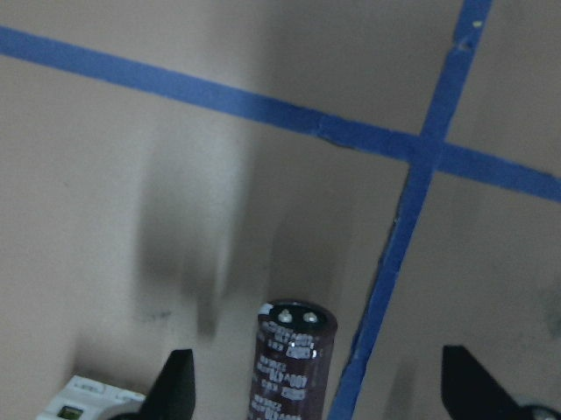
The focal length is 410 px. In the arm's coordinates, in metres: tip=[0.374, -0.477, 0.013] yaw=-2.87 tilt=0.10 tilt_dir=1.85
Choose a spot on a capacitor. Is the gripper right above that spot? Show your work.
Capacitor: at (294, 362)
Where the gripper would land: (314, 356)
Gap right in the image ≈ -0.009 m
Gap up in the image ≈ 0.009 m
Image right, in the arm's axes = (cos(yaw), sin(yaw)) = (cos(-2.87), sin(-2.87)) = (-0.963, -0.268)
Image up, in the arm's axes = (-sin(yaw), cos(yaw)) = (0.268, -0.963)
Move = gap right × image right + gap up × image up = -0.009 × (-0.963, -0.268) + 0.009 × (0.268, -0.963) = (0.011, -0.006) m
Target = tip + move = (0.374, -0.477) + (0.011, -0.006) = (0.385, -0.483) m
Length of the move = √(0.011² + (-0.006)²) = 0.013 m
Lined up (within 0.02 m)? 0.013 < 0.02, so yes
